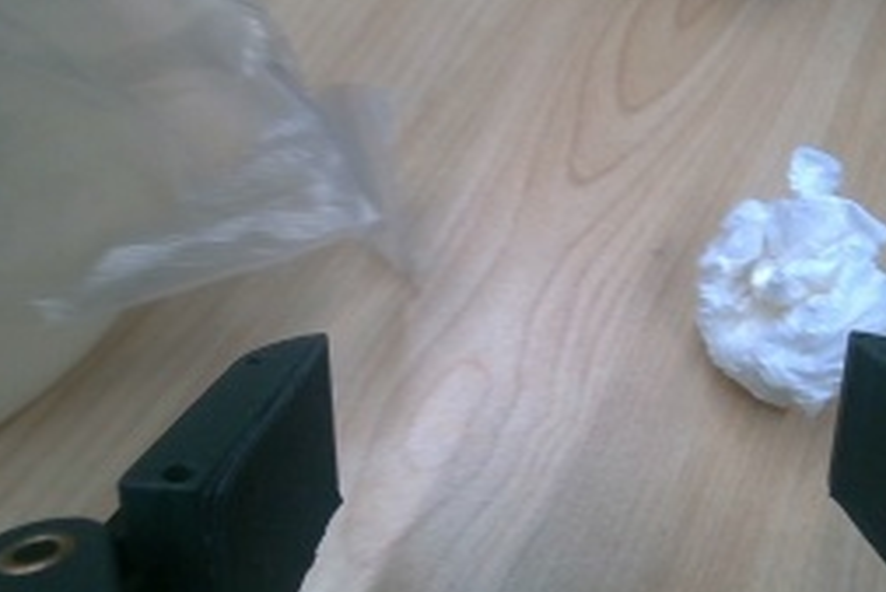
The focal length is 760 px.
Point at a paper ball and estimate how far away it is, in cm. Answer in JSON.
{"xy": [796, 299], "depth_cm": 13.2}
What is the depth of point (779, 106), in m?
0.19
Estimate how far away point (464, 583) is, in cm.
12.8
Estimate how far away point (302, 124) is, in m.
0.12
